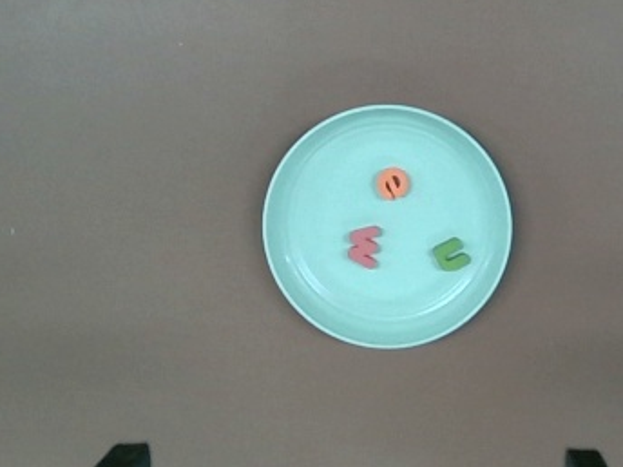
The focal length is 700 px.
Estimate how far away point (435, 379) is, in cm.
60.4
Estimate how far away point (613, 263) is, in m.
0.584
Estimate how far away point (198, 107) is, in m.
0.570
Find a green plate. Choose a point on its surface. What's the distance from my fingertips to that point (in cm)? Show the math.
Where the fingertips would meet: pixel (364, 464), depth ≈ 16.4 cm
Green plate: pixel (314, 279), depth ≈ 58.5 cm
Forward = object depth - fingertip depth = 58.5 - 16.4 = 42.1 cm
Right of the fingertips ≈ -6.9 cm
Down from the fingertips ≈ -0.1 cm
Total distance = √(forward² + right² + down²) = √(42.1² + (-6.9)² + (-0.1)²) = 42.7 cm
